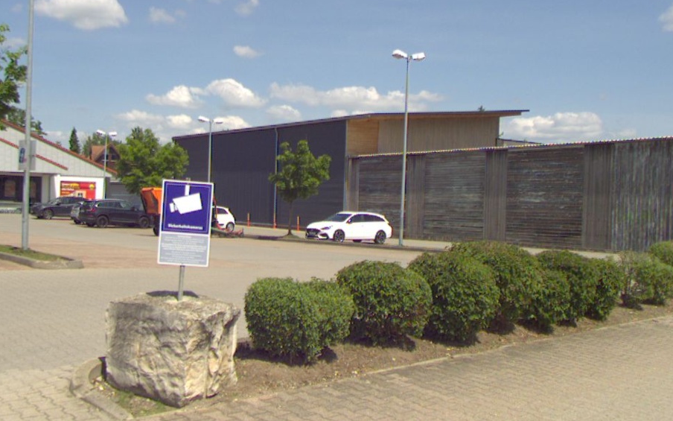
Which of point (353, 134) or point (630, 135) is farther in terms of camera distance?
point (353, 134)

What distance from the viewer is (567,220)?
3731 cm

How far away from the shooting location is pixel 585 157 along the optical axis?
36.7 m

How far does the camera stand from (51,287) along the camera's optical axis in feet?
34.4

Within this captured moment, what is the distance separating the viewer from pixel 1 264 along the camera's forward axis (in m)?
13.4

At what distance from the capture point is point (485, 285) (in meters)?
7.51

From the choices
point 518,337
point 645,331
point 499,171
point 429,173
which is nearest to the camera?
point 518,337

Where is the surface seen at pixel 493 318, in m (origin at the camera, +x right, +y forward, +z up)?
(1.72, 8.59, -1.16)

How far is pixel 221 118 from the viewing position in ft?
135

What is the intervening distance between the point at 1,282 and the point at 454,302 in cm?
703

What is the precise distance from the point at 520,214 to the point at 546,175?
124 inches

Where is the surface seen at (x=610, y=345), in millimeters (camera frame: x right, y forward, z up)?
(2898, 8461, -1391)

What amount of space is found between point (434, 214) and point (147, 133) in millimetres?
18100

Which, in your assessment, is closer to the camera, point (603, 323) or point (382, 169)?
point (603, 323)

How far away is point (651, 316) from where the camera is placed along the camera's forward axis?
11.0 metres

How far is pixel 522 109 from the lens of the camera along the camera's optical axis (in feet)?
188

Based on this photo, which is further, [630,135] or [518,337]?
[630,135]

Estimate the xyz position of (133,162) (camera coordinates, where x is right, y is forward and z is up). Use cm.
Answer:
(-1276, 4525, 296)

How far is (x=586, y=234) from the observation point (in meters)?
36.7

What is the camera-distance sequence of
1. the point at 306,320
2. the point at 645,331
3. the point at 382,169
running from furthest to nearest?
the point at 382,169, the point at 645,331, the point at 306,320

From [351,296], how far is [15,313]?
4286 mm

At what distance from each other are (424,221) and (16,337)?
3817cm

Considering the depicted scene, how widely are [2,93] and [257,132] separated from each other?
38809 millimetres
